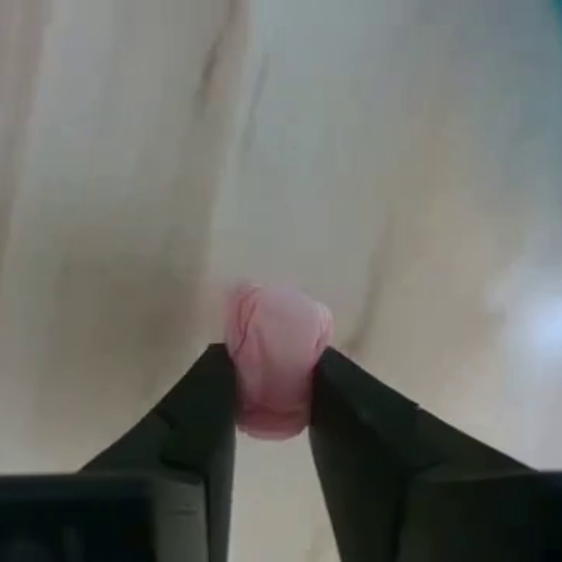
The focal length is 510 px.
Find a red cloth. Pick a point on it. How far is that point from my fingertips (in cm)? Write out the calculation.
Where the fingertips would meet: at (280, 367), depth ~ 10.9 cm
Red cloth: at (278, 325), depth ~ 9.8 cm
Forward = object depth - fingertip depth = 9.8 - 10.9 = -1.1 cm
Right of the fingertips ~ -0.1 cm
Down from the fingertips ~ -1.0 cm
Total distance = sqrt(forward**2 + right**2 + down**2) = sqrt((-1.1)**2 + (-0.1)**2 + (-1.0)**2) = 1.5 cm
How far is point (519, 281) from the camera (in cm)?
14.3
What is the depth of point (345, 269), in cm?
12.9
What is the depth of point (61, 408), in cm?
11.3
